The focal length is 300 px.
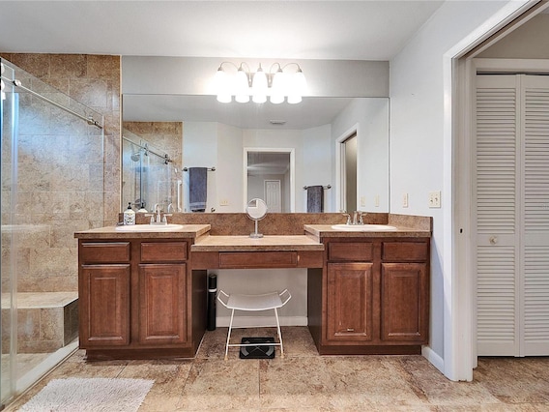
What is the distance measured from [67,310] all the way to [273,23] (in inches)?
103

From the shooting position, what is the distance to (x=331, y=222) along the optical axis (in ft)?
8.90

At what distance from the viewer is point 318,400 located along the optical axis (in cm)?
167

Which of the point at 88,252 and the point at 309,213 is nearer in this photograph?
the point at 88,252

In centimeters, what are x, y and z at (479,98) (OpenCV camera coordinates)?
(139, -73, 210)

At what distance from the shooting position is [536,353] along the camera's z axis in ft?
7.05

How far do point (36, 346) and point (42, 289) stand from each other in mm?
631

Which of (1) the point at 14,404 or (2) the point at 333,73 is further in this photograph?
(2) the point at 333,73

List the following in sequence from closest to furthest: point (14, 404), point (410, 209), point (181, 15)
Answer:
point (14, 404) → point (181, 15) → point (410, 209)

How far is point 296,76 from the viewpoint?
2499 mm

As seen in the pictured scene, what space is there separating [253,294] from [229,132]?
143 centimetres

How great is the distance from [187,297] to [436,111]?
205cm

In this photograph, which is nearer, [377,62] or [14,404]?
[14,404]

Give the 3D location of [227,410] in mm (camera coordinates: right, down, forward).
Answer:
(-248, 1075, 1592)

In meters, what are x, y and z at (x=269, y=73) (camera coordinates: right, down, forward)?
(-0.05, -1.13, 2.59)

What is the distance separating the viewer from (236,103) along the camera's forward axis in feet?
8.57

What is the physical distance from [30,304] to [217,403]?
165cm

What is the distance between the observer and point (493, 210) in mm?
2122

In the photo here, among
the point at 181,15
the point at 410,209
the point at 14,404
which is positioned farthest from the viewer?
the point at 410,209

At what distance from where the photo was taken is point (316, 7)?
6.38ft

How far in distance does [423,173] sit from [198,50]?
6.53 ft

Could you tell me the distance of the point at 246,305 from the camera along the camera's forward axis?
2167mm

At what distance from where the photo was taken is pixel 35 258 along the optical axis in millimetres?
2441
